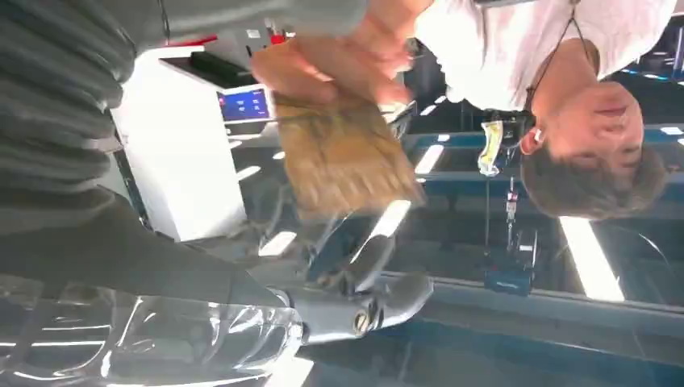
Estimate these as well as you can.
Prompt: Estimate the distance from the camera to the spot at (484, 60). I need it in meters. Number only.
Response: 0.667

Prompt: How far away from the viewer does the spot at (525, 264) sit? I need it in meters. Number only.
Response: 1.913

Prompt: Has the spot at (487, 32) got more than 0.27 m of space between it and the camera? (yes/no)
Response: Yes.

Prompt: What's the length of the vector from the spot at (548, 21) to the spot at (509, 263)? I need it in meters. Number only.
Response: 1.585

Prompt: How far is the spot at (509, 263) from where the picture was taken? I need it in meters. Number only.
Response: 1.944

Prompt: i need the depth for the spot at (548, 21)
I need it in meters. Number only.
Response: 0.633

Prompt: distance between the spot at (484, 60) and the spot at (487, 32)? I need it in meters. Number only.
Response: 0.048

